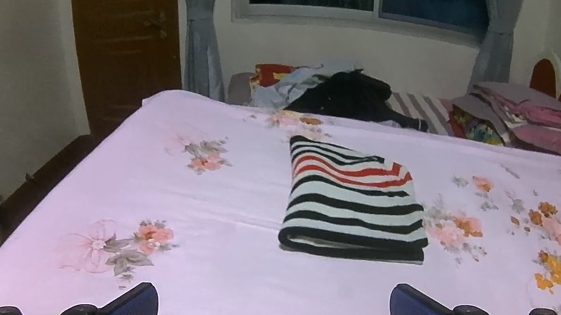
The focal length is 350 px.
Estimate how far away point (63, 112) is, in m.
2.244
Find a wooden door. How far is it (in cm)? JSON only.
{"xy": [120, 7], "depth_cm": 189.7}
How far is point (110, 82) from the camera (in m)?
2.196
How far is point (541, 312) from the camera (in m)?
0.079
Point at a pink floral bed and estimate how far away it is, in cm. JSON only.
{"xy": [228, 281], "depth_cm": 44.1}
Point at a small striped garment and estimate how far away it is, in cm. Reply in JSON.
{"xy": [351, 201], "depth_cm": 54.8}
